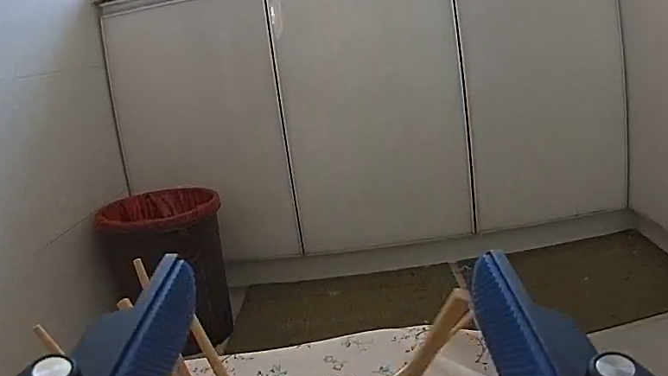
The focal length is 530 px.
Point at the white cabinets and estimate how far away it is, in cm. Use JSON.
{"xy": [371, 94], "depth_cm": 115.9}
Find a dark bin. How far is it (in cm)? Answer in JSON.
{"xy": [172, 241], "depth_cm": 93.6}
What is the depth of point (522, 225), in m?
1.21
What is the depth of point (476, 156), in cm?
117.6
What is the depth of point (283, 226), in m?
1.23
